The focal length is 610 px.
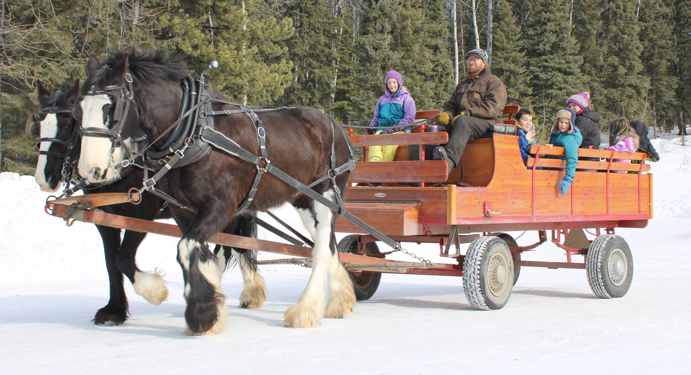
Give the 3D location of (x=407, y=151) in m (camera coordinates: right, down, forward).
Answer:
(0.67, -0.39, 6.64)

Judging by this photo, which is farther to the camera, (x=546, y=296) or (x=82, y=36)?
(x=82, y=36)

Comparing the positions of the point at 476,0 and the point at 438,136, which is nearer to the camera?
the point at 438,136

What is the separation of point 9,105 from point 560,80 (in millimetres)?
26815

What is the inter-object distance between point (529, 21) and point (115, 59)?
1390 inches

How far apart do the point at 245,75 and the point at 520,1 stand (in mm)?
28318

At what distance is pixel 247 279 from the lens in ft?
20.1

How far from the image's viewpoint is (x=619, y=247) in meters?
6.81

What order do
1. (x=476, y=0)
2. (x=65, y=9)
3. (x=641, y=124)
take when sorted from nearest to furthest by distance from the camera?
(x=641, y=124) → (x=65, y=9) → (x=476, y=0)

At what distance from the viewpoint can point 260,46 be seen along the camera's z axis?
26.1 meters

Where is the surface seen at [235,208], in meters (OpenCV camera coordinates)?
(-0.81, 0.16, 4.48)

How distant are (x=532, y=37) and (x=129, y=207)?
3491 centimetres

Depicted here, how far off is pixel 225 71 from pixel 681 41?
126ft

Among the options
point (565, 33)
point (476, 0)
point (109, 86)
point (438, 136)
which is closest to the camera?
point (109, 86)

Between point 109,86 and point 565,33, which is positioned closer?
point 109,86

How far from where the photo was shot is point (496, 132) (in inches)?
230

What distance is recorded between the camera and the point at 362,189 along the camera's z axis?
6.33 metres

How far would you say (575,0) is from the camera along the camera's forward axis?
43.0 meters

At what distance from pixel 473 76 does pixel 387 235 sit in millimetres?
2155

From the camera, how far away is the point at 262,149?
181 inches

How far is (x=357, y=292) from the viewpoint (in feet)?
21.8

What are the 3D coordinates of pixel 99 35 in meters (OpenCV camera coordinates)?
(-7.35, -4.54, 18.14)

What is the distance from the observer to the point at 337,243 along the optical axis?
689 cm
